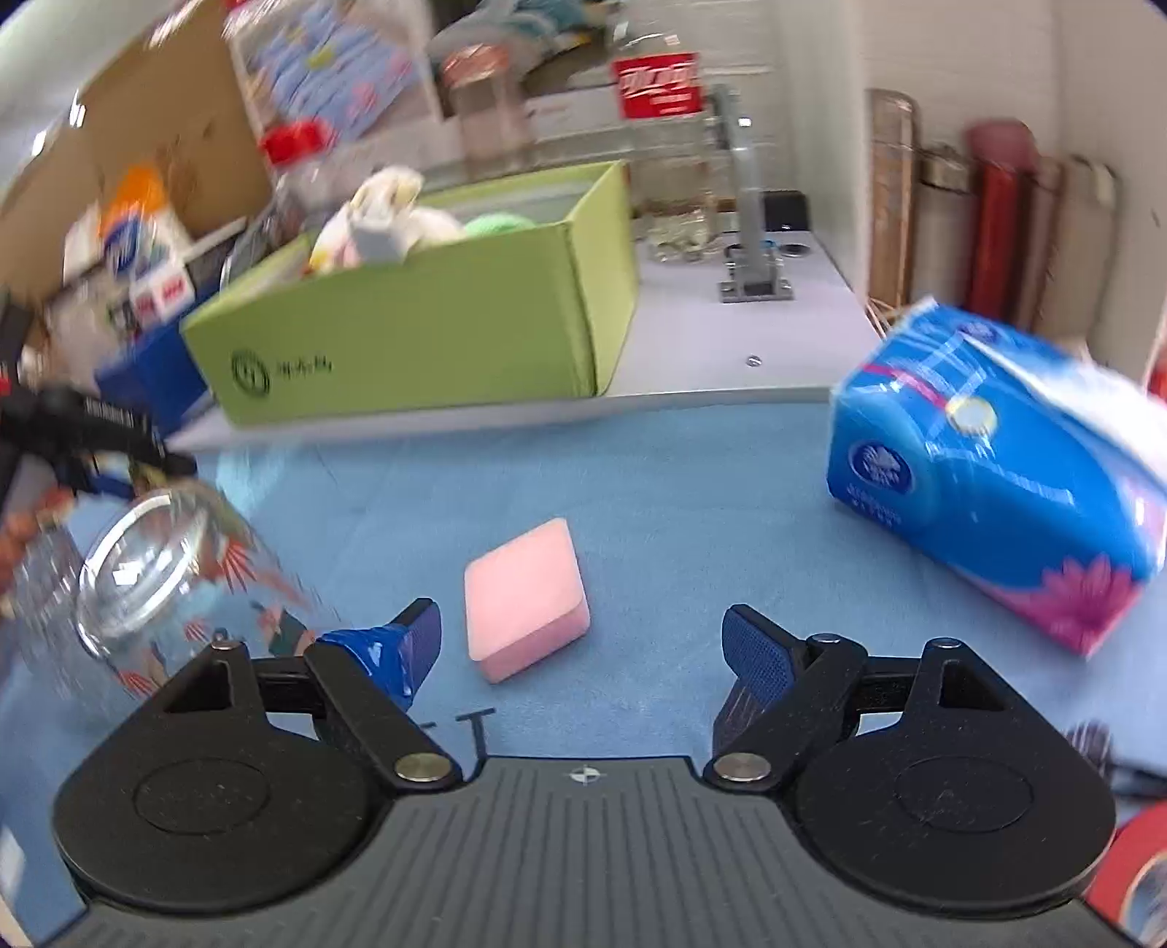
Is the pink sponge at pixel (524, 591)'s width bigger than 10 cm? Nope.
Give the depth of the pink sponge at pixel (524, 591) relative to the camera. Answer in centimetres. The estimated depth of the pink sponge at pixel (524, 591) from the camera is 18.4 cm.
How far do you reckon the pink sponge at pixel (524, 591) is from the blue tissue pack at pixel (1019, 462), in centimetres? The pink sponge at pixel (524, 591) and the blue tissue pack at pixel (1019, 462) sit about 17.1 cm from each other.
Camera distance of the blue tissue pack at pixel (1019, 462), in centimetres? The blue tissue pack at pixel (1019, 462) sits 13.0 cm from the camera.
